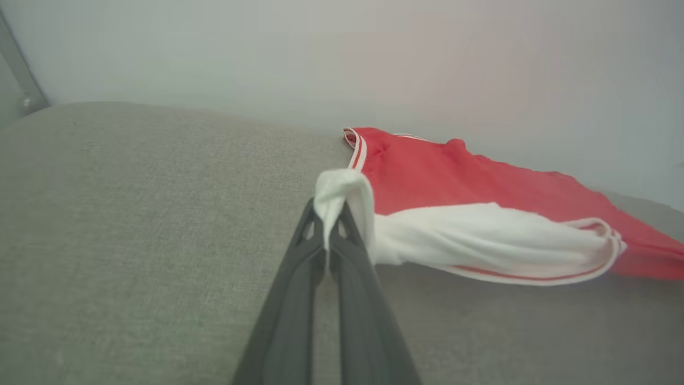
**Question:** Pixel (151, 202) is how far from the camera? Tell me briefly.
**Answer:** Depth: 21.3 cm.

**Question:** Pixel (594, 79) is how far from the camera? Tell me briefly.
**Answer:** Depth: 44.7 cm.

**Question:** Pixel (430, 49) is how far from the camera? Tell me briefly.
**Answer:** Depth: 41.2 cm.

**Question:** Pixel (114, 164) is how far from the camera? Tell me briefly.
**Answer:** Depth: 23.5 cm.

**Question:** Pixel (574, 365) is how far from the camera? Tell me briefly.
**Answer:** Depth: 19.3 cm.

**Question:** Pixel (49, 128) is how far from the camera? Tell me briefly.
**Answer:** Depth: 25.7 cm.

